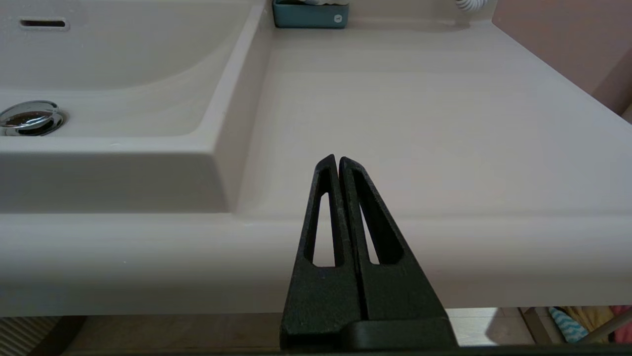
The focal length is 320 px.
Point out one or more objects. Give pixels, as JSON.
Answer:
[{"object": "small teal-blue holder", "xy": [310, 14]}]

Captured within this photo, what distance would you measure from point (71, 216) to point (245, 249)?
11.9cm

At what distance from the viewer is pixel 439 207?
0.226 metres

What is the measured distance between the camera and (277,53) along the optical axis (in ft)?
1.382

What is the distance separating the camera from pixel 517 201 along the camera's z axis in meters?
0.231

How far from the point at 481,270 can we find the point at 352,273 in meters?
0.159

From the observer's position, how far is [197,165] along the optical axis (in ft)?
0.622

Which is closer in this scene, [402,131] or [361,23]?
[402,131]

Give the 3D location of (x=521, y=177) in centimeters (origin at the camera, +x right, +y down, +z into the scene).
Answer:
(16.2, -0.2, 25.0)

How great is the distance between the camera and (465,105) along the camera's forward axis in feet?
1.079

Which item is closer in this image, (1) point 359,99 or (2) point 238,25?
(1) point 359,99

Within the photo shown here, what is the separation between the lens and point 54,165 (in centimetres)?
18.5

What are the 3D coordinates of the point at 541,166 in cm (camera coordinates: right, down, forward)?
(18.4, -1.1, 26.0)

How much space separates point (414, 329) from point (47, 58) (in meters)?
0.582

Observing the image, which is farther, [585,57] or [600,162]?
[585,57]

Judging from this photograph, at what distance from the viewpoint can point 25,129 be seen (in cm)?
37.9

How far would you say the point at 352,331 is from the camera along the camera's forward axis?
0.204 ft

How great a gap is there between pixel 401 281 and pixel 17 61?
1.999 ft
